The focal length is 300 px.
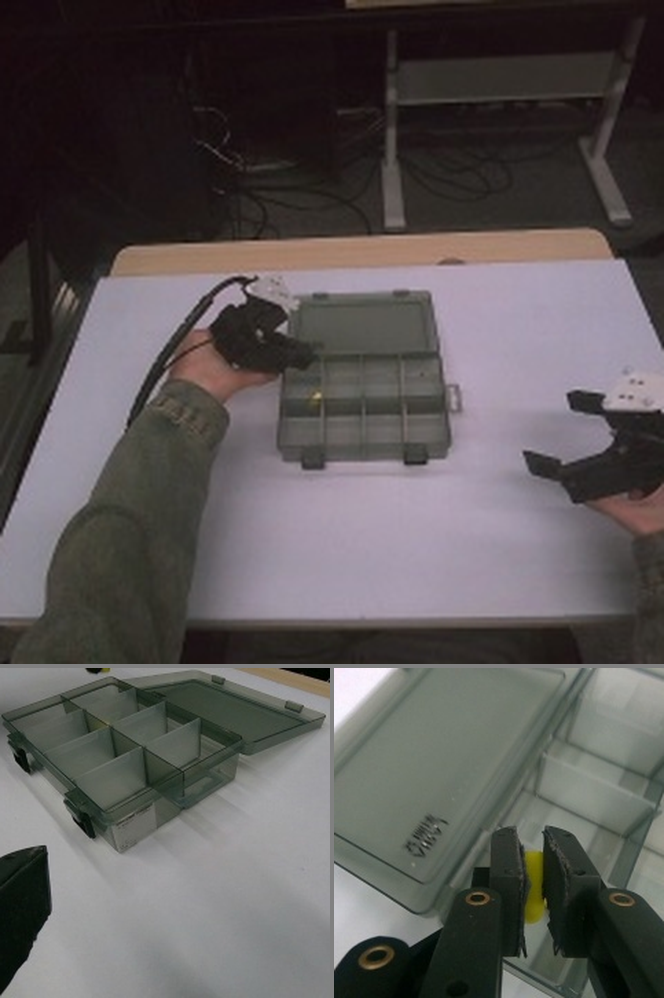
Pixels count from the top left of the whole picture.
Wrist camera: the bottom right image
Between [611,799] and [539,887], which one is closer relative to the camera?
[539,887]

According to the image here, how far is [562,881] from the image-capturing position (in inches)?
3.09

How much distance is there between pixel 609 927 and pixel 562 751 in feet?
0.538

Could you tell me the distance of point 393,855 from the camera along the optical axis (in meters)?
0.169

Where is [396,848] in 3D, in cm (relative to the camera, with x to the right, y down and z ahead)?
(-6.0, 0.9, 17.6)

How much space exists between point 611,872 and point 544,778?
0.067 metres

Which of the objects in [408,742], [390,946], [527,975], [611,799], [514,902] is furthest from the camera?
[408,742]

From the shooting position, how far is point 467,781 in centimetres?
19.8

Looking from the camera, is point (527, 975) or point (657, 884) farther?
point (657, 884)

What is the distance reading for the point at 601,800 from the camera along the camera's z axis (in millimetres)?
163

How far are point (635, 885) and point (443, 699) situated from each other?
188 millimetres

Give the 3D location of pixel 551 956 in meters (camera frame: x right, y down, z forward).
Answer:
(0.028, 0.066, 0.158)

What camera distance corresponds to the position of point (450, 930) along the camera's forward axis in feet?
0.200

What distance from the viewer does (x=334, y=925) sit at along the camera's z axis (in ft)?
0.551

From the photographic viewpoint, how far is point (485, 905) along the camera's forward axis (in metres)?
0.070

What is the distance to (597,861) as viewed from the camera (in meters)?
0.177
